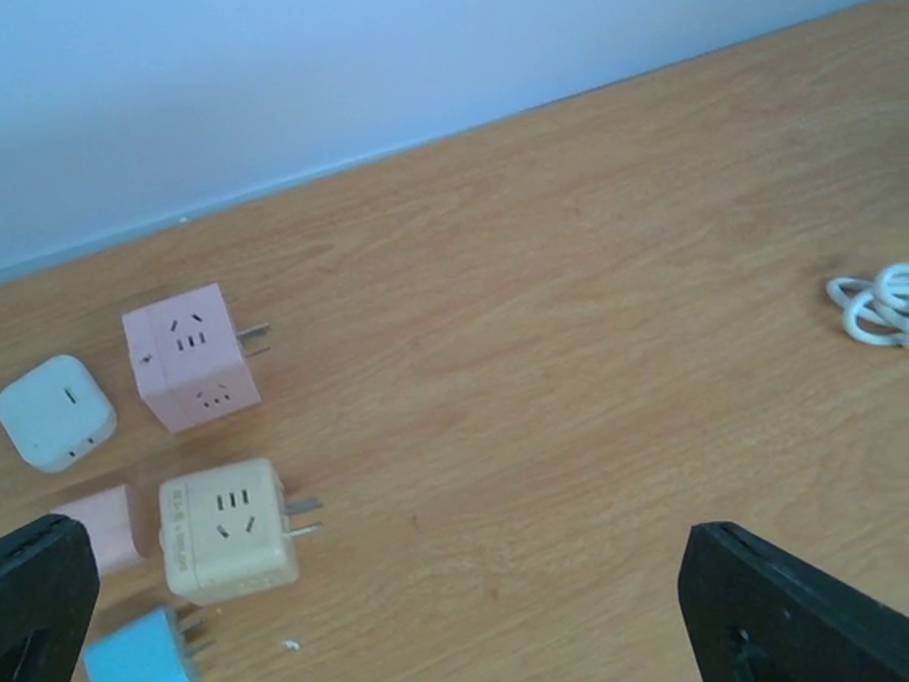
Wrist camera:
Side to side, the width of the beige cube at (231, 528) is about six centimetres.
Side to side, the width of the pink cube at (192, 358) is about six centimetres.
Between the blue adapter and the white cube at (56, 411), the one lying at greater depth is the white cube.
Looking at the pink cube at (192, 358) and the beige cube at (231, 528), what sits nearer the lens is the beige cube.
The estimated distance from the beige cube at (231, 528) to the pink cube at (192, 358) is ten centimetres.
